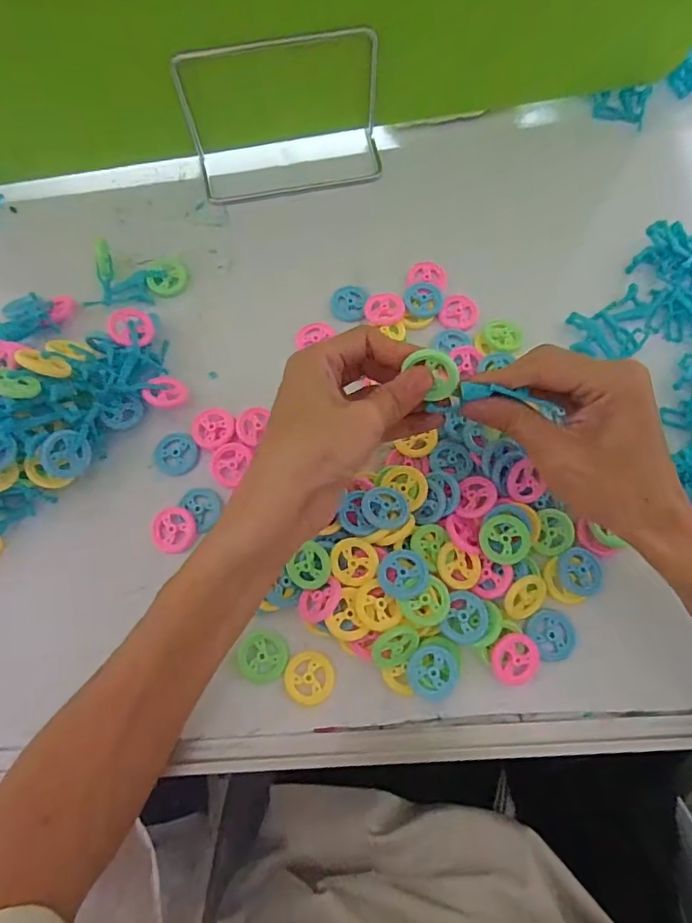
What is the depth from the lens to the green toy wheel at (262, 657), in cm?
30.1
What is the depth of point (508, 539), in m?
0.300
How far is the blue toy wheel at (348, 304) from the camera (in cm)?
38.0
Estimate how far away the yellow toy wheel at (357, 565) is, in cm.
30.3
